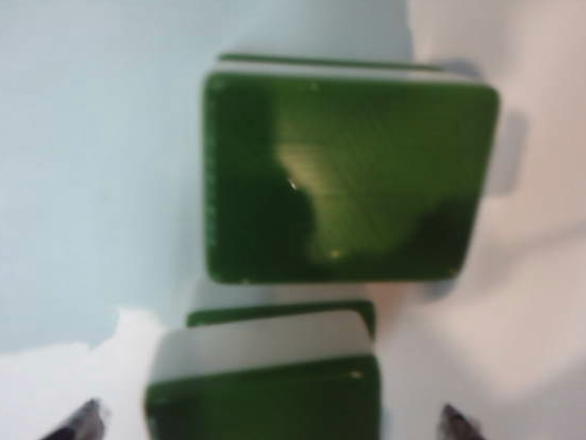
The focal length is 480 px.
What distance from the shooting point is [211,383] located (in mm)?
87

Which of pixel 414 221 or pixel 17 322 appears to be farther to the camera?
pixel 17 322

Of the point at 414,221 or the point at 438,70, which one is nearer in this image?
the point at 414,221

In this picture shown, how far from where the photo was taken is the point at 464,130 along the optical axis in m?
0.070

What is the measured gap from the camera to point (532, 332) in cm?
14.4

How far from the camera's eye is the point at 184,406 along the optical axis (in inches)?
3.42

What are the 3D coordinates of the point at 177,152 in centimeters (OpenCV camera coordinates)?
(-2.7, -1.6, 11.2)

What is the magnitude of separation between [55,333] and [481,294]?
11.7 cm

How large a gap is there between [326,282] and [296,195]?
16 millimetres

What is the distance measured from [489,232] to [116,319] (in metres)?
0.102

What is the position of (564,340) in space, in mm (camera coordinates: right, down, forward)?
(85, 38, 146)

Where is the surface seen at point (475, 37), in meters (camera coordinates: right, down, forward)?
(0.041, -0.041, 0.108)

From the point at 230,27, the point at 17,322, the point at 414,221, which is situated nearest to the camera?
the point at 414,221

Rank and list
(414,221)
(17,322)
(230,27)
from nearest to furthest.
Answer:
(414,221) < (230,27) < (17,322)

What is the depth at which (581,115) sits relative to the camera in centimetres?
11.7

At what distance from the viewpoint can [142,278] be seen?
4.88 inches

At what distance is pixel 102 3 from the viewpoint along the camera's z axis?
99mm

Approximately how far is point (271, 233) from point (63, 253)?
70 millimetres

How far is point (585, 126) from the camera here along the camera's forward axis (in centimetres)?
11.9

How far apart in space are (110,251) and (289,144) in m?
0.071

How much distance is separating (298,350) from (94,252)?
0.060m

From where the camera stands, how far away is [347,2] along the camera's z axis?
103 mm

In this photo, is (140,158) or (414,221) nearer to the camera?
(414,221)
